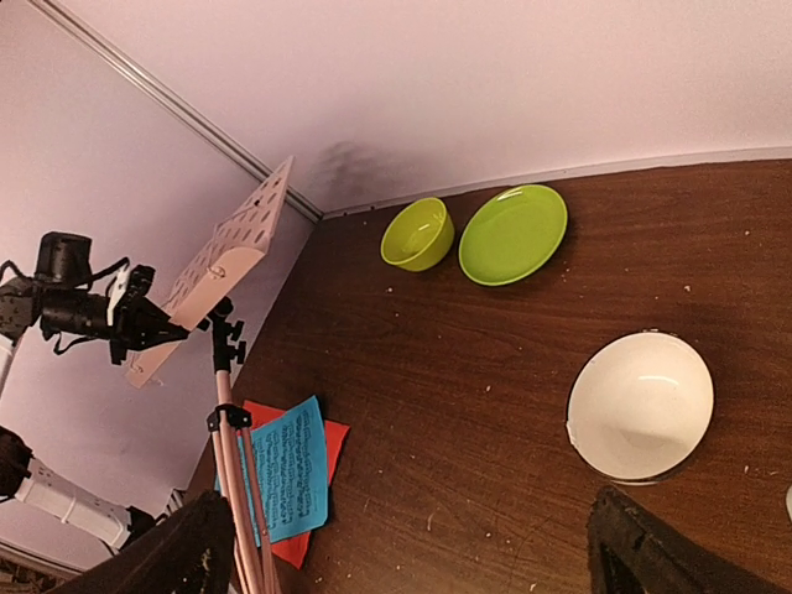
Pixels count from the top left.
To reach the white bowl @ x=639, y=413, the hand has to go right.
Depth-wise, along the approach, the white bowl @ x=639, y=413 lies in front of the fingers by 167 mm.
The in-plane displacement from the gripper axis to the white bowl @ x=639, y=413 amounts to 188 mm right and 118 mm down.
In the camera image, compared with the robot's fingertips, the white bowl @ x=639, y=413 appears higher.
